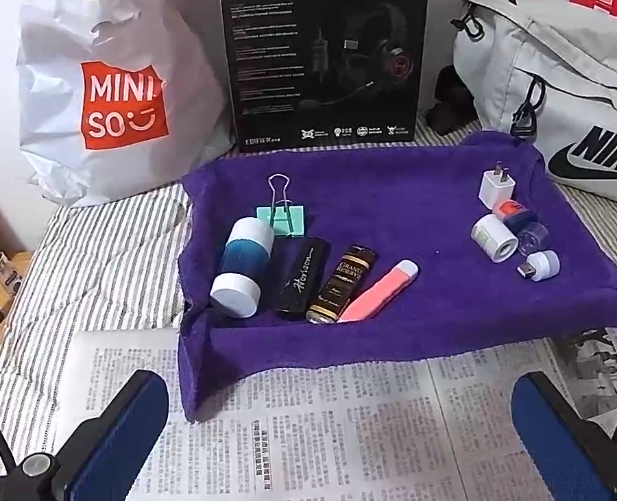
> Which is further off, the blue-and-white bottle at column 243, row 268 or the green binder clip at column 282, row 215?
The green binder clip
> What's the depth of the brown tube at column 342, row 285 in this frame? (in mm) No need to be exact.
312 mm
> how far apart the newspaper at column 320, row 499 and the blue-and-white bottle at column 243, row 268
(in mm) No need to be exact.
166 mm
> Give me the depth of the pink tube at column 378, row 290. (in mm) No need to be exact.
304 mm
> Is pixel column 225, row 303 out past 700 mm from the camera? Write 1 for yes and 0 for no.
0
